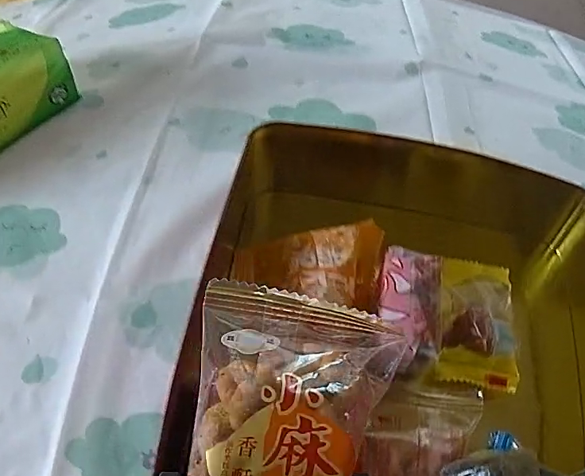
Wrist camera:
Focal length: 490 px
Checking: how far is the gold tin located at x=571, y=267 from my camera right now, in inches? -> about 9.1 in
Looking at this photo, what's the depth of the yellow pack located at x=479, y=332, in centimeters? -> about 19.1 cm
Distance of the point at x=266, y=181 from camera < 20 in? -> yes
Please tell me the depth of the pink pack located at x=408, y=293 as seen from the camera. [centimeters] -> about 18.9 cm
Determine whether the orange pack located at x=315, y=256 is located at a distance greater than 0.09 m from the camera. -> yes
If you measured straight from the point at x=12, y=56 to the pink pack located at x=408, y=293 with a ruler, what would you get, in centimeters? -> about 27.9 cm
